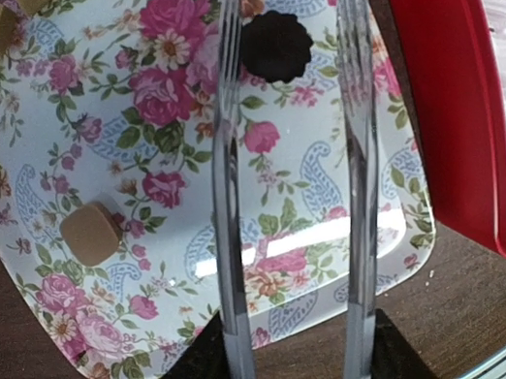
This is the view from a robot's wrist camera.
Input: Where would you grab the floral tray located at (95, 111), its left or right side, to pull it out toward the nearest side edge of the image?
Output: left
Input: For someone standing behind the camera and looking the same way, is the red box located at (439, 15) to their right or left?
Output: right
